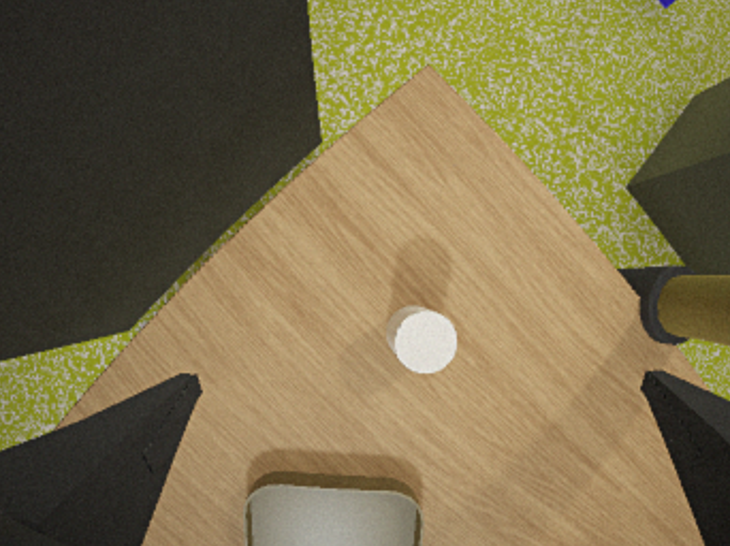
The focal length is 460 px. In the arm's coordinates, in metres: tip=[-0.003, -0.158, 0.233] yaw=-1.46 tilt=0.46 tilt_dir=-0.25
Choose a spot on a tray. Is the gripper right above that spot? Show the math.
Tray: pixel (334, 542)
Where the gripper would land: (360, 306)
Error right in the picture ≈ -0.034 m
Error up in the picture ≈ -0.244 m
Picture right, in the arm's axes = (cos(yaw), sin(yaw)) = (cos(-1.46), sin(-1.46)) = (0.111, -0.994)
Picture up, in the arm's axes = (-sin(yaw), cos(yaw)) = (0.994, 0.111)
Move = error right · picture right + error up · picture up = -0.034 · (0.111, -0.994) + (-0.244) · (0.994, 0.111) = (-0.246, 0.007) m
Target = tip + move = (-0.003, -0.158) + (-0.246, 0.007) = (-0.249, -0.151) m
Distance to move = √((-0.246)² + 0.007²) = 0.246 m
Lined up (within 0.02 m)? 0.246 ≥ 0.02, so no
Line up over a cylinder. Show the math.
Cylinder: pixel (421, 338)
Where the gripper would land: (360, 306)
Error right in the picture ≈ 0.044 m
Error up in the picture ≈ -0.021 m
Picture right, in the arm's axes = (cos(yaw), sin(yaw)) = (cos(-1.46), sin(-1.46)) = (0.111, -0.994)
Picture up, in the arm's axes = (-sin(yaw), cos(yaw)) = (0.994, 0.111)
Move = error right · picture right + error up · picture up = 0.044 · (0.111, -0.994) + (-0.021) · (0.994, 0.111) = (-0.016, -0.046) m
Target = tip + move = (-0.003, -0.158) + (-0.016, -0.046) = (-0.019, -0.204) m
Distance to move = √((-0.016)² + (-0.046)²) = 0.049 m
Lined up before the move (within 0.02 m)? 0.049 ≥ 0.02, so no
